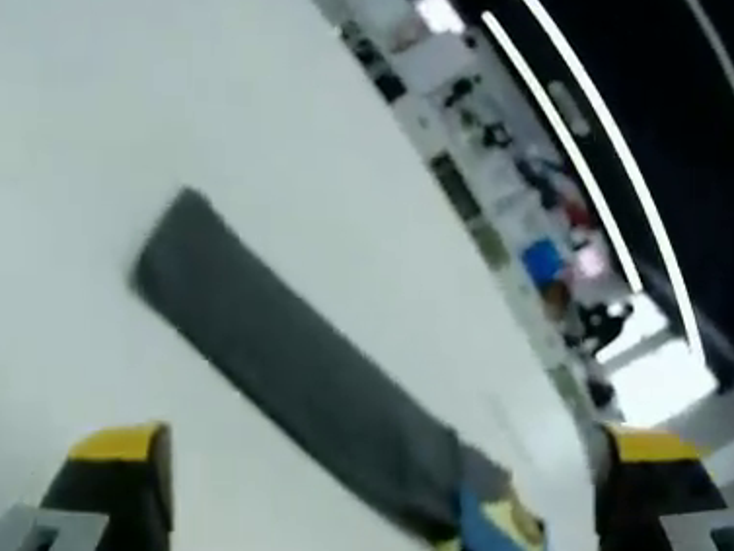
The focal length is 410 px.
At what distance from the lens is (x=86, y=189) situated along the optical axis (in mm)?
168

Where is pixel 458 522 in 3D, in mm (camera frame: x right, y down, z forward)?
(73, 205, 292)

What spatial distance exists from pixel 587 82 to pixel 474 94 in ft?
8.983

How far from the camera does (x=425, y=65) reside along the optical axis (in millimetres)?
2172

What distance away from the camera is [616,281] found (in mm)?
7081

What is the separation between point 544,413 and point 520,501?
0.463 meters

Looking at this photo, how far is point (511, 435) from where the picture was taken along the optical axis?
0.567m

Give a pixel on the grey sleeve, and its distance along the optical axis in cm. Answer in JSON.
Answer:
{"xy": [287, 353], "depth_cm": 24.7}

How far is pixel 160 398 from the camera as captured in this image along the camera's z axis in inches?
6.26

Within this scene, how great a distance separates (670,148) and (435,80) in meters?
3.103

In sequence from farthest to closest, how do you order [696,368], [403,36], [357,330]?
[696,368] → [403,36] → [357,330]

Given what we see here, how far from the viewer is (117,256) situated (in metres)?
0.172

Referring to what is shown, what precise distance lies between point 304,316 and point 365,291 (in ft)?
0.377

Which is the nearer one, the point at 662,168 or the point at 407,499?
the point at 407,499

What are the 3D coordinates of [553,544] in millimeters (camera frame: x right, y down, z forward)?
(283, 422, 494)

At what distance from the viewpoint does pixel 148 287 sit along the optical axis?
0.181 m

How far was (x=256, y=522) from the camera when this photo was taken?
0.538ft

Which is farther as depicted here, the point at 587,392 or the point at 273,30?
the point at 587,392
